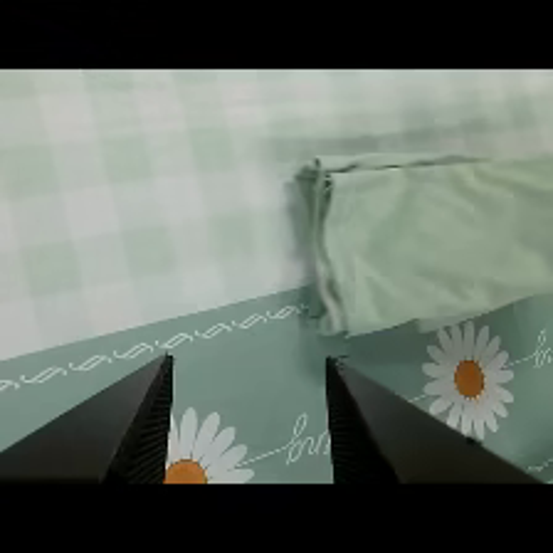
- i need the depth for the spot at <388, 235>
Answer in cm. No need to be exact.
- 55 cm.
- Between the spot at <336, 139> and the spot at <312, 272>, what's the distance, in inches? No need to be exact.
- 5 in.
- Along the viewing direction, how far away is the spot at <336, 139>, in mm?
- 570 mm.
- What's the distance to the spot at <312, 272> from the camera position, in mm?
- 540 mm.
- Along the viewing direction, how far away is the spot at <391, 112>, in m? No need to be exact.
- 0.60 m.
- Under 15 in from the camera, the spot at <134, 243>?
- No.
